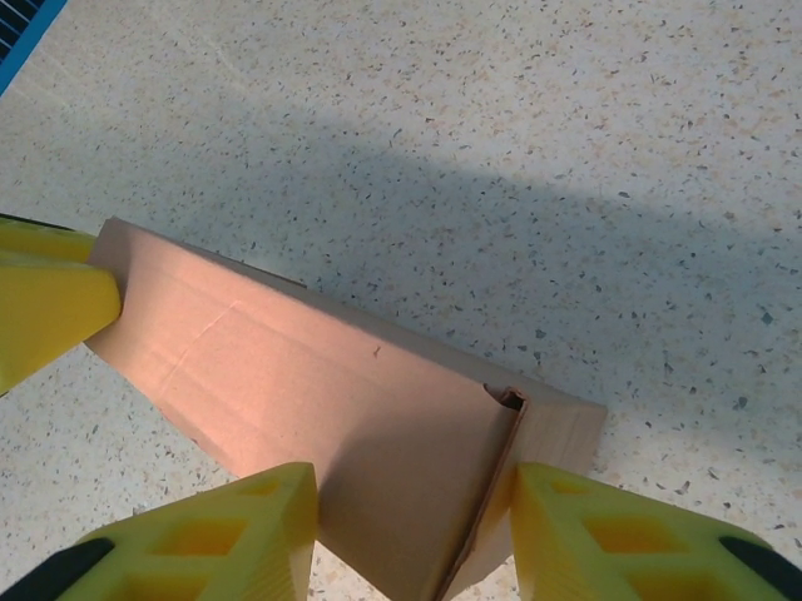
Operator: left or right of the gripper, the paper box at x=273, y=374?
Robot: left
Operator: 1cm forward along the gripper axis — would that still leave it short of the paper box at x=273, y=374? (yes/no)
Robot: yes
